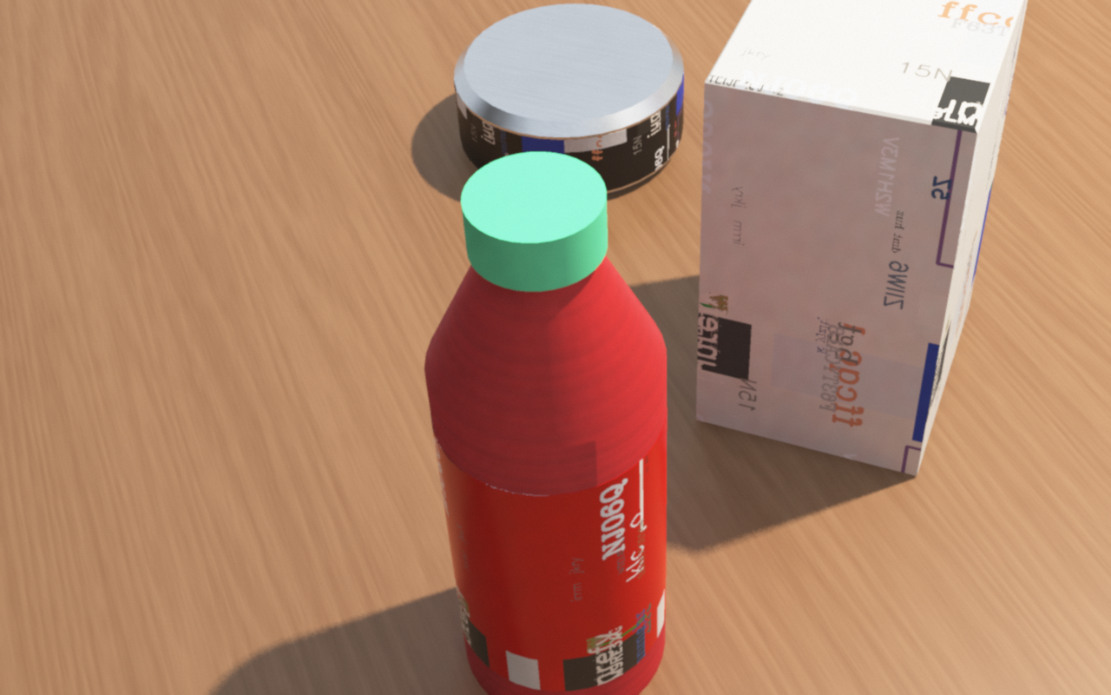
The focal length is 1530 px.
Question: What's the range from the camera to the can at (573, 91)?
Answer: 549 millimetres.

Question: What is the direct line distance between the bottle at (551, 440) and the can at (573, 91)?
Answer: 248 millimetres.

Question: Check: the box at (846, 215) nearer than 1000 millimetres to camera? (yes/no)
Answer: Yes.

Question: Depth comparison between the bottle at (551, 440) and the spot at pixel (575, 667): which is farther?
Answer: The spot at pixel (575, 667).

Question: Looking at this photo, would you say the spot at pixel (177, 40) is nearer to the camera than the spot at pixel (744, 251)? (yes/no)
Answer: No.

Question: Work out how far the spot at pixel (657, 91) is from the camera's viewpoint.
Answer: 547 millimetres.

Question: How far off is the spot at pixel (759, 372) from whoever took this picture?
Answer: 453 millimetres.

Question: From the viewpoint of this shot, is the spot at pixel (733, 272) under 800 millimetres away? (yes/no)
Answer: Yes.

